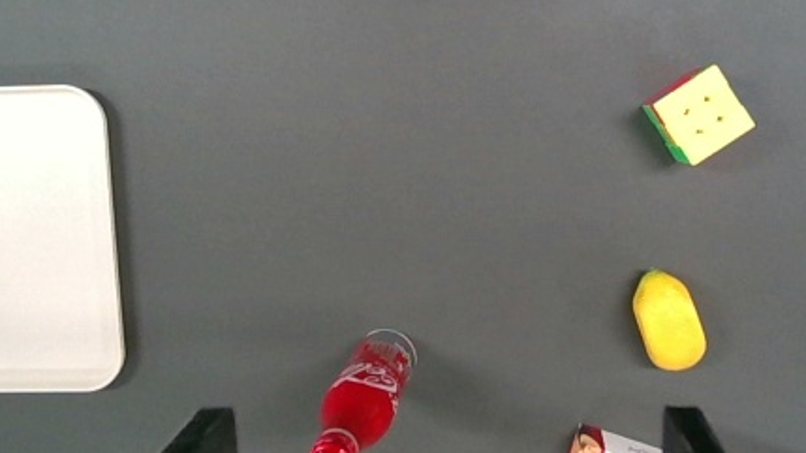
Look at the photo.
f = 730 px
depth reading for the coke bottle (cm) = 50.0
the cube at (697,115) measured width (cm) = 6.3
true distance the cube at (697,115) to the coke bottle at (359,405) (cm) = 32.4
camera-to-cube at (697,115) distance (cm) = 54.8
